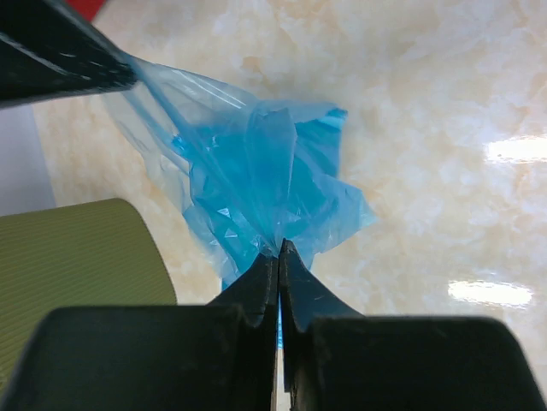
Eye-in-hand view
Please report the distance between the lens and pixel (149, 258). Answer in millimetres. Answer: 433mm
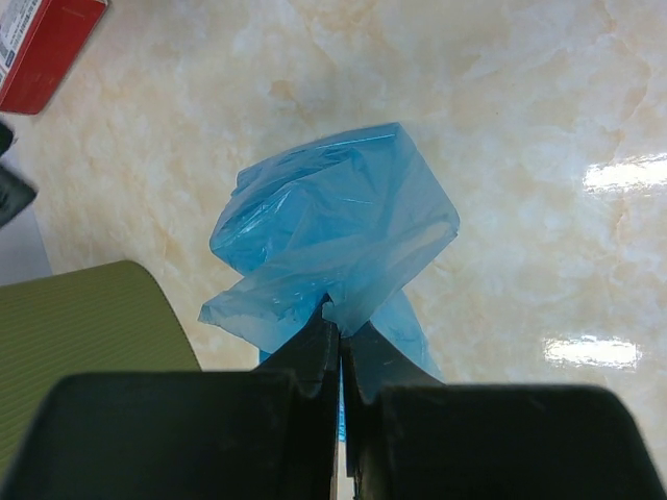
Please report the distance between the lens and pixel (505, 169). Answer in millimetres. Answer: 249mm
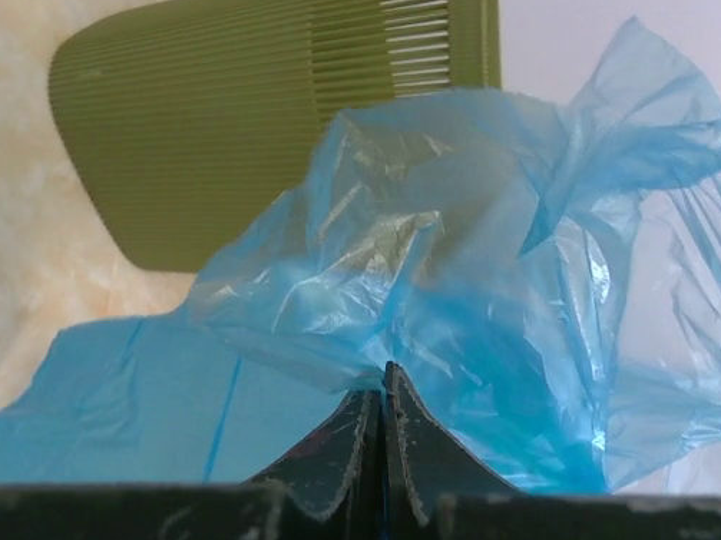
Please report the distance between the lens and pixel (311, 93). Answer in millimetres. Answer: 343mm
